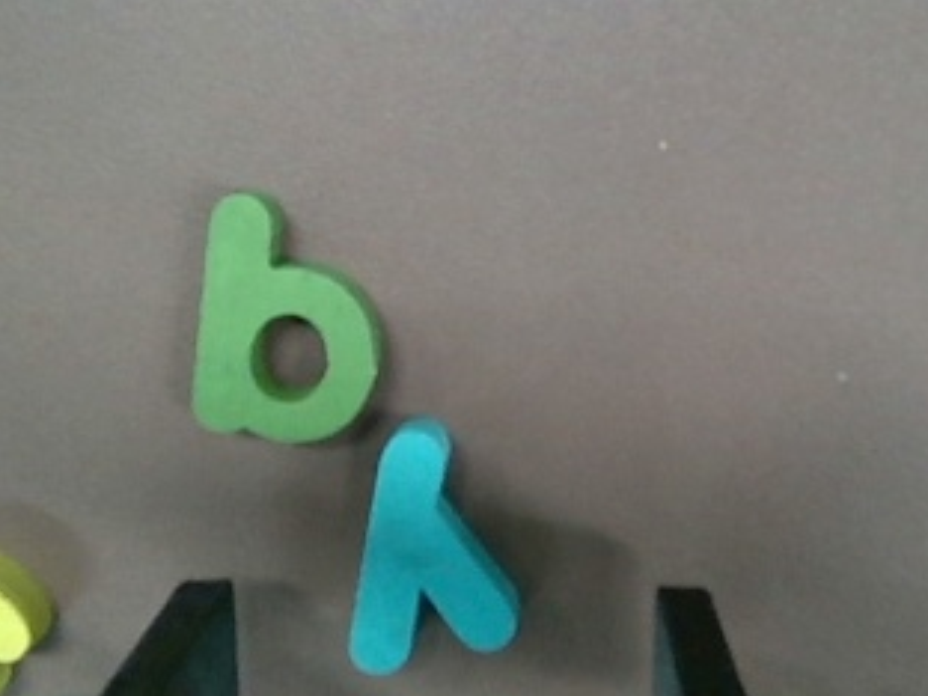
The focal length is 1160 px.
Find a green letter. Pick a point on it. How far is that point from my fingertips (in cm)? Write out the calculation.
Where the fingertips would meet: pixel (452, 646), depth: about 16.4 cm
Green letter: pixel (254, 290), depth: about 15.4 cm
Forward = object depth - fingertip depth = 15.4 - 16.4 = -1.0 cm
Right of the fingertips: about -2.6 cm
Down from the fingertips: about -5.1 cm
Distance = sqrt(forward^2 + right^2 + down^2) = sqrt((-1.0)^2 + (-2.6)^2 + (-5.1)^2) = 5.8 cm
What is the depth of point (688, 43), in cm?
15.8
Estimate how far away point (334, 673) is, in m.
0.167
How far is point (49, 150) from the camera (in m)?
0.161
